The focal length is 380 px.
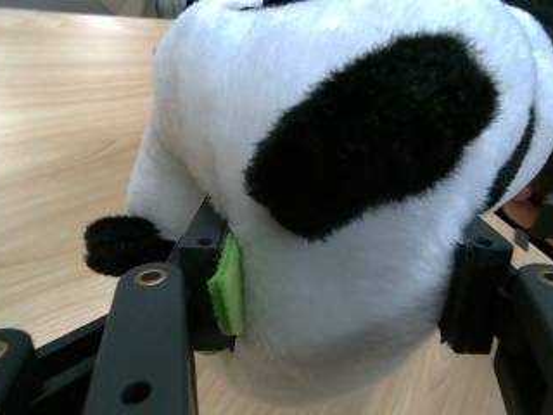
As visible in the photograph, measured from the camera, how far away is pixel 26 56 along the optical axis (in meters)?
0.309

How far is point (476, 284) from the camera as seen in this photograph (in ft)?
0.249

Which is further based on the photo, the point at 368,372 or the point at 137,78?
the point at 137,78

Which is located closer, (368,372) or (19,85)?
(368,372)

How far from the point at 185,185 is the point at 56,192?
15.7 cm

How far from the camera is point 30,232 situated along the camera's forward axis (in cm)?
20.6

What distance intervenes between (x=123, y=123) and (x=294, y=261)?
267 millimetres

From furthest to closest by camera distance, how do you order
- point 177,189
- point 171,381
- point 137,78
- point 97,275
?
point 137,78 > point 97,275 > point 177,189 > point 171,381

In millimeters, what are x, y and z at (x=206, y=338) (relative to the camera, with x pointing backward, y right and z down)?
(-84, -16, 29)

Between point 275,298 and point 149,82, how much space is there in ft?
1.090

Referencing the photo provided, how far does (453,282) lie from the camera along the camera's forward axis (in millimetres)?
80

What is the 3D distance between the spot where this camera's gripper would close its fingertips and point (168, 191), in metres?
0.048

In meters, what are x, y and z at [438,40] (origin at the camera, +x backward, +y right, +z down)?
(-0.075, 0.033, -0.034)

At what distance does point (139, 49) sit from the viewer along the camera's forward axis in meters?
0.398

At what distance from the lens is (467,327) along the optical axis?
3.09 inches

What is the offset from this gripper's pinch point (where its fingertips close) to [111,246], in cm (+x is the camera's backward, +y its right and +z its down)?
(-1.0, -6.6, 1.0)

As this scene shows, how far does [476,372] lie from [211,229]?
0.281 metres

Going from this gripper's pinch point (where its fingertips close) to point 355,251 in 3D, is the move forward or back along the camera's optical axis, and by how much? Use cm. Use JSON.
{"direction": "back", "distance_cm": 3.4}

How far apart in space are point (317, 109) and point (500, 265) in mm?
49

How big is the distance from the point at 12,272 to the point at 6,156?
0.086m

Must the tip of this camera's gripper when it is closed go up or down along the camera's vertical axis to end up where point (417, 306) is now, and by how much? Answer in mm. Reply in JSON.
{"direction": "down", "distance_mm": 20}

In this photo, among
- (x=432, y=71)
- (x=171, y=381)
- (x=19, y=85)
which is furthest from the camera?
(x=19, y=85)

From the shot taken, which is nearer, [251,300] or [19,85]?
[251,300]

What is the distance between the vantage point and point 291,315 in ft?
0.279

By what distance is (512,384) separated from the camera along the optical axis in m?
0.067

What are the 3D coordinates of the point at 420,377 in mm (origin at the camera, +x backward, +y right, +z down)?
(-252, 99, 117)

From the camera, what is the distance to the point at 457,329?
0.259 ft
